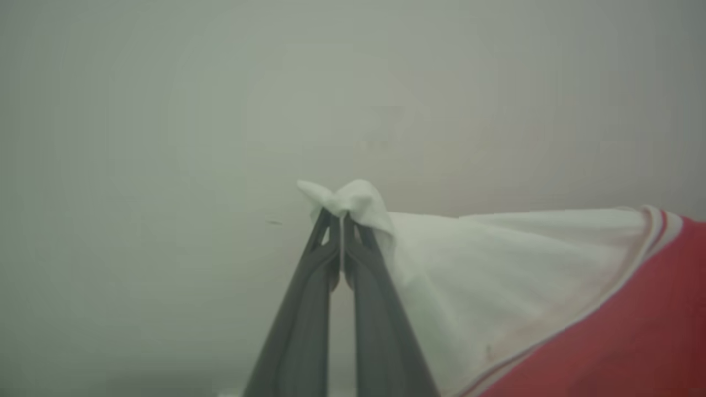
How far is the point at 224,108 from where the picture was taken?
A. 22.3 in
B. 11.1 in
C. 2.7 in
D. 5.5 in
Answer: B
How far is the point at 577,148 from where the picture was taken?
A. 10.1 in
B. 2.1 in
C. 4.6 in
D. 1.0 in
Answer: A
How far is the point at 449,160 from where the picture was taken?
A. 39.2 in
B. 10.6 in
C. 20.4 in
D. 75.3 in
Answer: B
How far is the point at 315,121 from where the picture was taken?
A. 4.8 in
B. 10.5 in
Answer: B
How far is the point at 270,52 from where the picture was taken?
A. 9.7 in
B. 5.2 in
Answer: A
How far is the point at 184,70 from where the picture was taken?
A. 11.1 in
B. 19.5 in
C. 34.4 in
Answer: A
